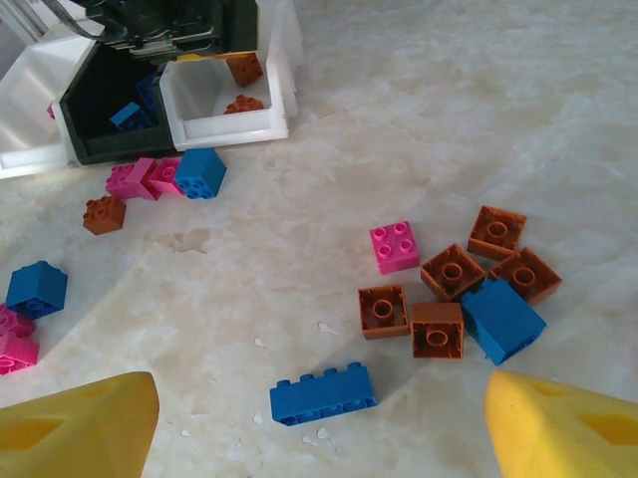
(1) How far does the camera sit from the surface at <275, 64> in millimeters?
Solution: Approx. 355 millimetres.
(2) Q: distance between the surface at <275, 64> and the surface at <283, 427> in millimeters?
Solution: Approx. 303 millimetres.
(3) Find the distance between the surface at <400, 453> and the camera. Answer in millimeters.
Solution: Approx. 241 millimetres.
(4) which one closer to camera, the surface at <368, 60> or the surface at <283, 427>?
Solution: The surface at <283, 427>.
